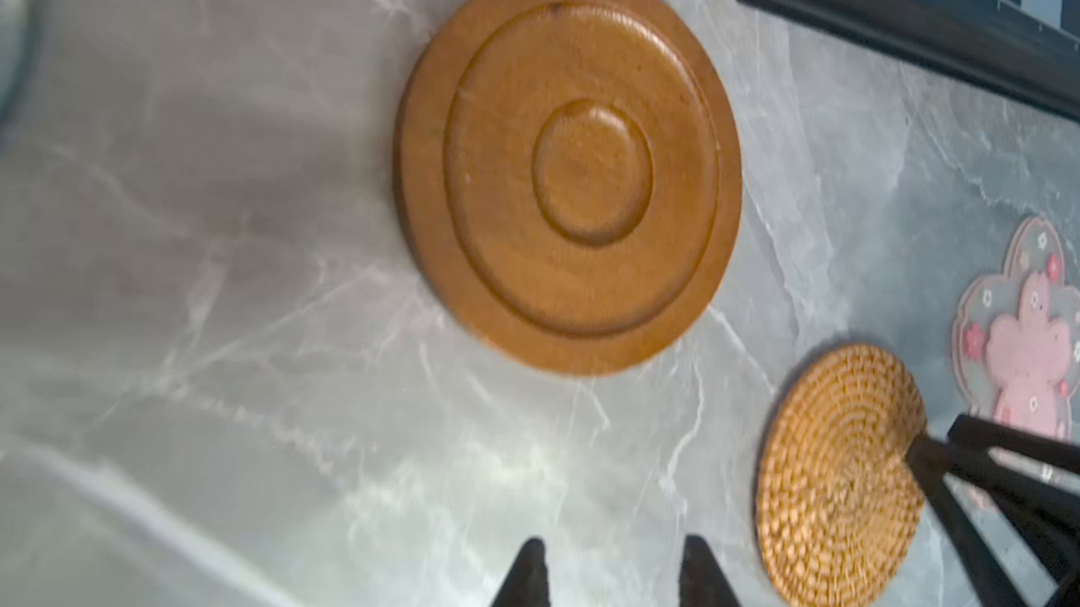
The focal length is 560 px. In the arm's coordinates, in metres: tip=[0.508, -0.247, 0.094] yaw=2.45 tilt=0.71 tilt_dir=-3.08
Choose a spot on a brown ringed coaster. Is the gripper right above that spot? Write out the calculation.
Brown ringed coaster: pixel (565, 170)
Going straight down, the gripper lands at: (484, 445)
Gap right in the image ≈ 0.022 m
Gap up in the image ≈ 0.073 m
Image right, in the arm's axes = (cos(yaw), sin(yaw)) = (cos(2.45), sin(2.45)) = (-0.770, 0.638)
Image up, in the arm's axes = (-sin(yaw), cos(yaw)) = (-0.638, -0.770)
Move = gap right * image right + gap up * image up = 0.022 * (-0.770, 0.638) + 0.073 * (-0.638, -0.770) = (-0.064, -0.042) m
Goal = tip + move = (0.508, -0.247) + (-0.064, -0.042) = (0.444, -0.289) m
Distance to move = sqrt((-0.064)^2 + (-0.042)^2) = 0.077 m
Lined up (within 0.02 m)? 0.077 >= 0.02, so no
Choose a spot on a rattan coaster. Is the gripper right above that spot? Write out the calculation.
Rattan coaster: pixel (836, 487)
Going straight down, the gripper lands at: (484, 445)
Gap right in the image ≈ 0.145 m
Gap up in the image ≈ -0.041 m
Image right, in the arm's axes = (cos(yaw), sin(yaw)) = (cos(2.45), sin(2.45)) = (-0.770, 0.638)
Image up, in the arm's axes = (-sin(yaw), cos(yaw)) = (-0.638, -0.770)
Move = gap right * image right + gap up * image up = 0.145 * (-0.770, 0.638) + (-0.041) * (-0.638, -0.770) = (-0.085, 0.124) m
Goal = tip + move = (0.508, -0.247) + (-0.085, 0.124) = (0.423, -0.123) m
Distance to move = sqrt((-0.085)^2 + 0.124^2) = 0.150 m
Lined up (within 0.02 m)? 0.150 >= 0.02, so no
